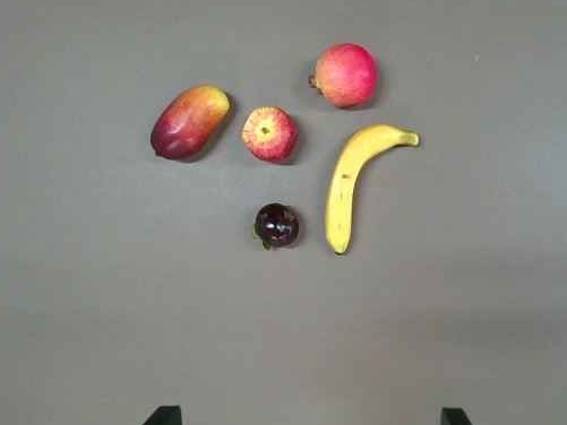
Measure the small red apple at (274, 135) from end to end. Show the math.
Physical size ≈ 6.6 cm
Edges: (247, 122), (295, 146)
Size in the image = √((295 - 247)² + (146 - 122)²) = 54 px
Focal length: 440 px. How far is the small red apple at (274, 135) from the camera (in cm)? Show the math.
Distance from the camera = focal length · physical size / size in the image = 440 · 6.6 / 54 = 53.8 cm
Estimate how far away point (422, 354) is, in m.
0.64
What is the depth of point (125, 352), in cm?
67.2
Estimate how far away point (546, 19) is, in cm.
57.5
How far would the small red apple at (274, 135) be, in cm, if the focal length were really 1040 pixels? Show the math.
Distance from the camera = focal length · physical size / size in the image = 1040 · 6.6 / 54 = 127.1 cm
